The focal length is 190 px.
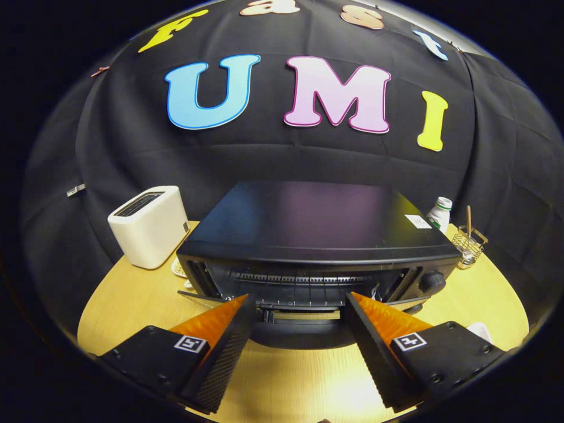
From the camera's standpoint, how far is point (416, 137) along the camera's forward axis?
0.549 metres

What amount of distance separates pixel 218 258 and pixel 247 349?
196 mm

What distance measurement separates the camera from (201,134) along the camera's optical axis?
55.2cm

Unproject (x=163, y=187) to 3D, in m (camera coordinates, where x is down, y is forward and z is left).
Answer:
(-0.085, 0.491, 0.354)

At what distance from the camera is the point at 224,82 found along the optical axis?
1.515 ft

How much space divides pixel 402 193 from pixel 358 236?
0.632 metres

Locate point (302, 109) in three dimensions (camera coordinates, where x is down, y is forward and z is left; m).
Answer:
(-0.368, 0.523, -0.055)

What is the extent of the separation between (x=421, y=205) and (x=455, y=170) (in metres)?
0.284

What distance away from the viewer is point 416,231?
19.8 centimetres

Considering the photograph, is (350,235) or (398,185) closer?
(350,235)

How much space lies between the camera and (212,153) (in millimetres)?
587

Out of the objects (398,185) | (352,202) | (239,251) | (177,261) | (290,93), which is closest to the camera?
(239,251)

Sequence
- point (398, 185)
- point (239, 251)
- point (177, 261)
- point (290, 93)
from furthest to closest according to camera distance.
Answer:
point (398, 185) > point (290, 93) > point (177, 261) > point (239, 251)

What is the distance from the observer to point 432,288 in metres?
0.162

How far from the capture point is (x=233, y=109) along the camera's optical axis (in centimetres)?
51.6

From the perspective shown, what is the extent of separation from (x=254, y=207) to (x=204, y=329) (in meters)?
0.206

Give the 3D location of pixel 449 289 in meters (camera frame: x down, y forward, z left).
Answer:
(0.201, 0.271, -0.370)

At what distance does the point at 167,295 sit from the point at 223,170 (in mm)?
470

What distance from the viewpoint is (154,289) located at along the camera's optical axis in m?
0.324

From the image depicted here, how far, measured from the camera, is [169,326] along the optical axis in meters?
0.242

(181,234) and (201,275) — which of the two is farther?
(181,234)

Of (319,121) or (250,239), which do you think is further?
(319,121)

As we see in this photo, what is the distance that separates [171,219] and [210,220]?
0.286 m
